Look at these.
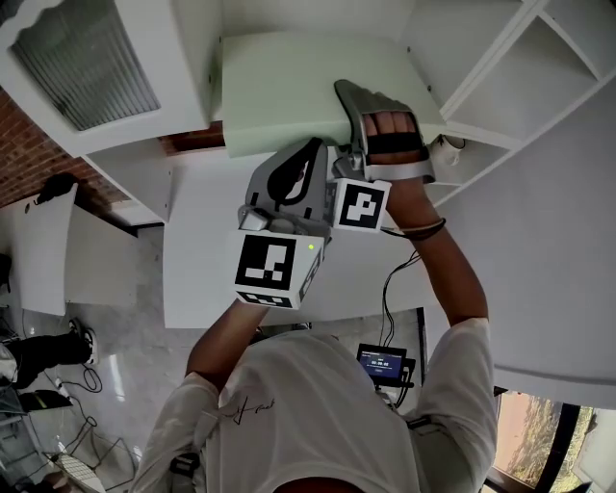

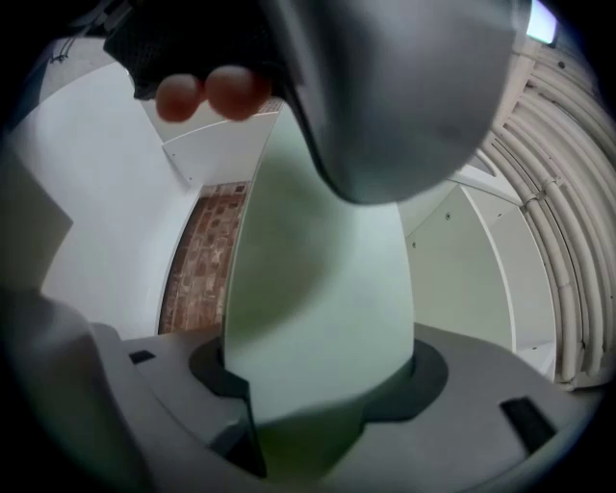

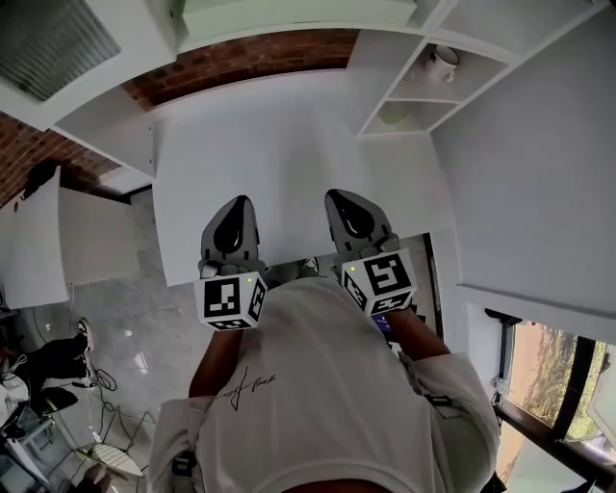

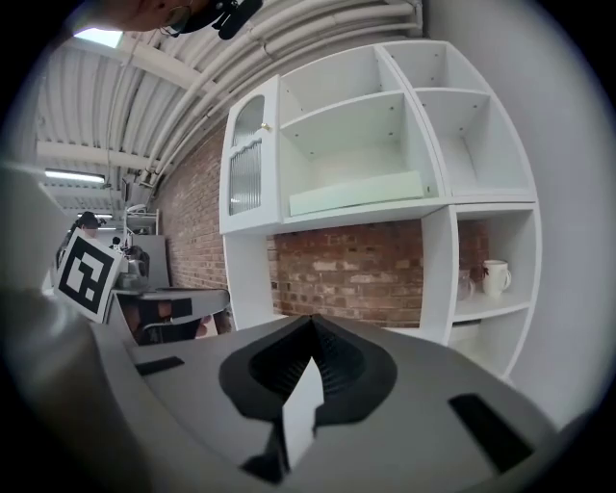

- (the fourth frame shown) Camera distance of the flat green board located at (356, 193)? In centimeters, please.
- 31.5 cm
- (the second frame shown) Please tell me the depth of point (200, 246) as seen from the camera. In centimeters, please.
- 49.8 cm
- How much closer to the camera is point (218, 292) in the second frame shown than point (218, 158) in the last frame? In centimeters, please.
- 64.1 cm
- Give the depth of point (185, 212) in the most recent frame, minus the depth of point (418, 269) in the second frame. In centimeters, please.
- 106.7 cm
